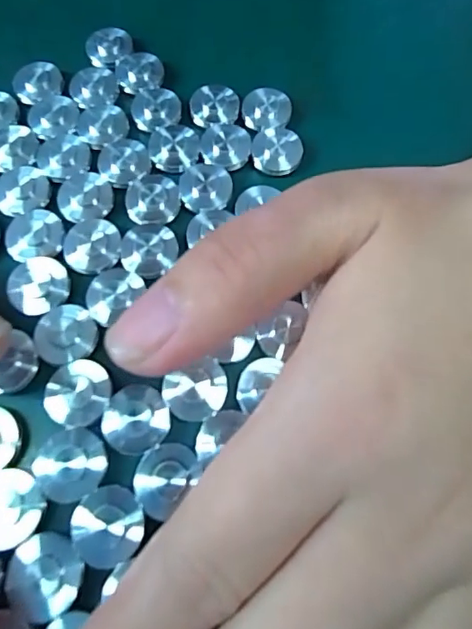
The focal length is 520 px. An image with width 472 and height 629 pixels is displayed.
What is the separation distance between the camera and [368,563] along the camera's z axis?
92 mm

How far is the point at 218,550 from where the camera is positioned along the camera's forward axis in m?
0.095

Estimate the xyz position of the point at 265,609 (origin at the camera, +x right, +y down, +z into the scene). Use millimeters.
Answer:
(5, 45, 96)

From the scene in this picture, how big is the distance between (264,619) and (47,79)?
5.84 inches

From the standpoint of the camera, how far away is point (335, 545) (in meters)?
0.093

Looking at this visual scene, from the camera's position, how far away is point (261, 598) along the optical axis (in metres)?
0.097

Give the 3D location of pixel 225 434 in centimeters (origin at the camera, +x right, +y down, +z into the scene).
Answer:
(-0.3, 2.4, 12.5)

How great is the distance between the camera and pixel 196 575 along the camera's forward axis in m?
0.096

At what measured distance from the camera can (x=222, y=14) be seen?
0.561 feet

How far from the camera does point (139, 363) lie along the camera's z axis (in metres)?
0.094

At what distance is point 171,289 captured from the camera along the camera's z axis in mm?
96

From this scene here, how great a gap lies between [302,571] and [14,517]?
0.066 metres

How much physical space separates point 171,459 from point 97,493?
1.8 cm

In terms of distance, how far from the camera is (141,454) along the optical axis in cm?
12.8

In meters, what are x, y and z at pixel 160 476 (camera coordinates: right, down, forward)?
(-0.017, 0.033, 0.126)
